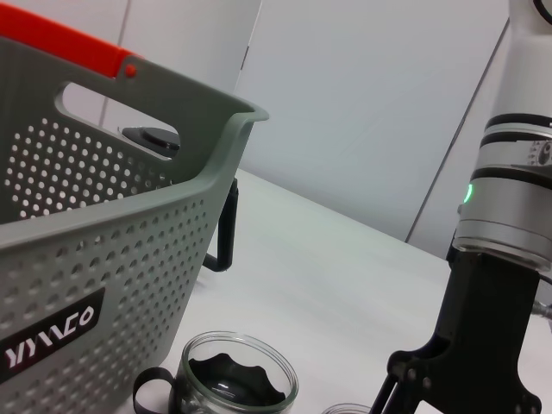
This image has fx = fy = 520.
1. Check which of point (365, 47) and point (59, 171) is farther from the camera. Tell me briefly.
Of point (365, 47) and point (59, 171), the one sitting further away is point (365, 47).
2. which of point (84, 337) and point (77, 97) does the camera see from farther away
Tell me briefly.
Comparing point (84, 337) with point (77, 97), the object at greater depth is point (77, 97).
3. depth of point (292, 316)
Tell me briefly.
Point (292, 316) has a depth from the camera of 51.6 centimeters.
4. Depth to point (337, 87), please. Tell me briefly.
The camera is separated from point (337, 87) by 91.5 centimeters.
